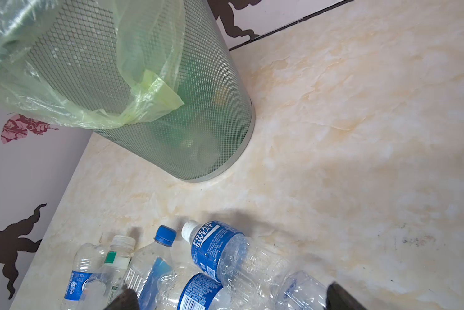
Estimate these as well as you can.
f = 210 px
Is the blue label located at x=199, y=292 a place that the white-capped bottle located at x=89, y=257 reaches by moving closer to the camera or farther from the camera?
Closer
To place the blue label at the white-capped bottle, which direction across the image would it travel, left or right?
Left
